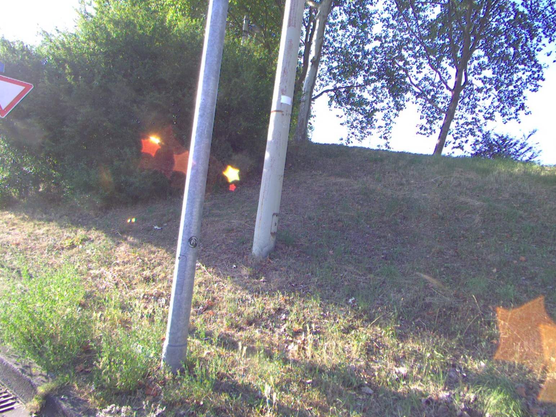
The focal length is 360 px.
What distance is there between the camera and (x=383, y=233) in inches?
261

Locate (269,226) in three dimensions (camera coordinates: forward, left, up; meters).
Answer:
(5.61, 0.14, -0.28)

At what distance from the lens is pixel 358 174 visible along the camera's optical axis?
34.7 ft

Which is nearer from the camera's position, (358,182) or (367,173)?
(358,182)

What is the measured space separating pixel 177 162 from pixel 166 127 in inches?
49.5

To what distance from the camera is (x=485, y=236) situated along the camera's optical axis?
6.42m

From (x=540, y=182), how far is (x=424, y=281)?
617 centimetres

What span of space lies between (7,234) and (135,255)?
12.2 ft

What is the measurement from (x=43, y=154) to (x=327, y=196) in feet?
24.7

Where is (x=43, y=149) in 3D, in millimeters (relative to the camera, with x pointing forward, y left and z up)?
(9592, 6220, 1507)

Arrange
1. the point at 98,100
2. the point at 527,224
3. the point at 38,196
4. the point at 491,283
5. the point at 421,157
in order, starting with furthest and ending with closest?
the point at 421,157
the point at 38,196
the point at 98,100
the point at 527,224
the point at 491,283

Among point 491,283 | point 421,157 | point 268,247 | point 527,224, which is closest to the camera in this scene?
point 491,283

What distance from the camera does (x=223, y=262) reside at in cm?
562

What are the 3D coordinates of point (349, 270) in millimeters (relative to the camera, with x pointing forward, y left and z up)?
(5231, -1069, -886)

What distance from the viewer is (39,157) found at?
30.9 ft

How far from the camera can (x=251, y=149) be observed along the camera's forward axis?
10452 mm

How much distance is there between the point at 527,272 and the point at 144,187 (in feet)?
25.0

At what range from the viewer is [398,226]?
6946mm

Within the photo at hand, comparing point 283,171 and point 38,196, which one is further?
point 38,196

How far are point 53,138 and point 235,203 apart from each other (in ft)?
16.2

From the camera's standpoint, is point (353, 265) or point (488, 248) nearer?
point (353, 265)

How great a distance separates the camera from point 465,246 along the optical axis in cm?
602

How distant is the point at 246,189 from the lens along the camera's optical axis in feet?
31.8
